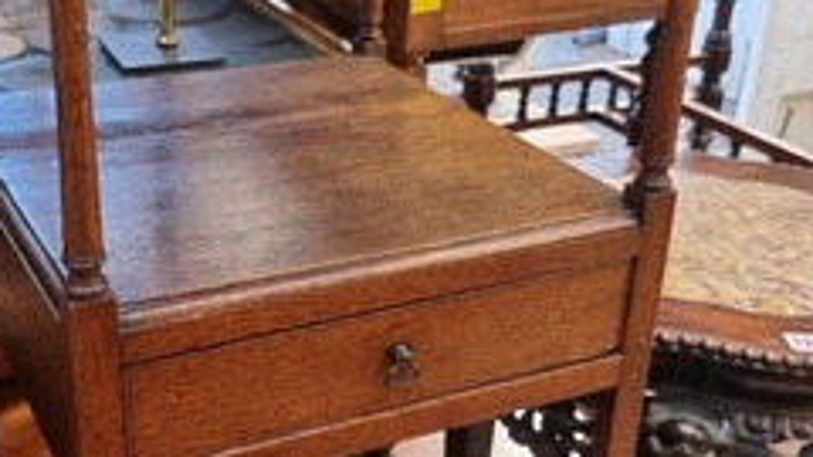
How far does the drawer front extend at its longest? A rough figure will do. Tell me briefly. About 0.27 metres, I think.
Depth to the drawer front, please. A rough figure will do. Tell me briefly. The drawer front sits about 0.91 metres away.
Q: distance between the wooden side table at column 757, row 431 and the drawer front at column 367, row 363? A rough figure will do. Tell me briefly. Estimated: 0.35 metres.
